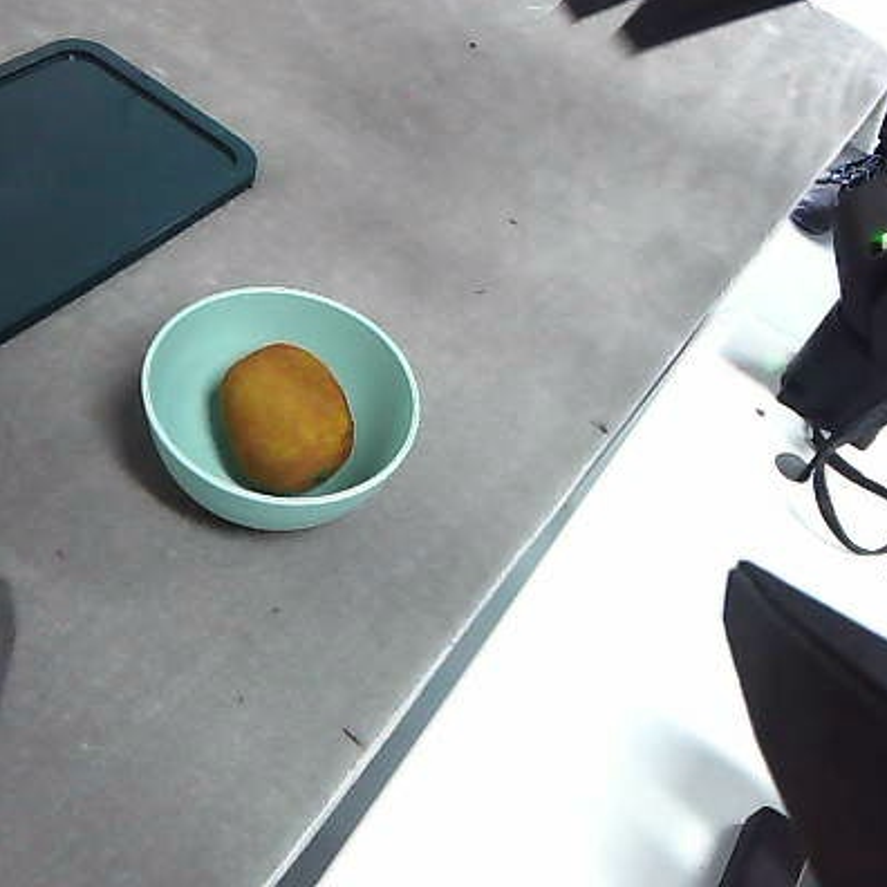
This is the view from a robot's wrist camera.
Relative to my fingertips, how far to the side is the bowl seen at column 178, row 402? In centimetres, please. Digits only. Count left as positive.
9.0
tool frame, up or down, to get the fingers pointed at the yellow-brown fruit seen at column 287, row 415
down
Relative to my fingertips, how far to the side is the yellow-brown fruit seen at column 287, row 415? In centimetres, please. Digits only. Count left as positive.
3.9
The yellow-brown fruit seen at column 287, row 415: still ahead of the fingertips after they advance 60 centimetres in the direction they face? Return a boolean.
False
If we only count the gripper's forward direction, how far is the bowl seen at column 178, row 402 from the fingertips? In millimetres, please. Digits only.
321
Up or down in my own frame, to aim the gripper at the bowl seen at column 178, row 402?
down
